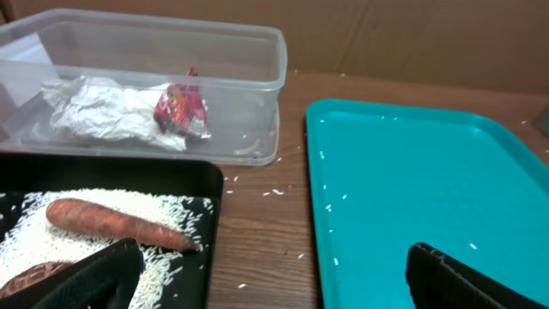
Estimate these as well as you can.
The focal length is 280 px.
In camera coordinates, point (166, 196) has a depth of 27.7 cm.
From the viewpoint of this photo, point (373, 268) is 23.6 cm away.
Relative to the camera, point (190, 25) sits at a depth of 38.3 cm.
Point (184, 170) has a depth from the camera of 26.4 cm.
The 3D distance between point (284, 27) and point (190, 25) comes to 21.5 cm.
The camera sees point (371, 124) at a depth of 41.5 cm.
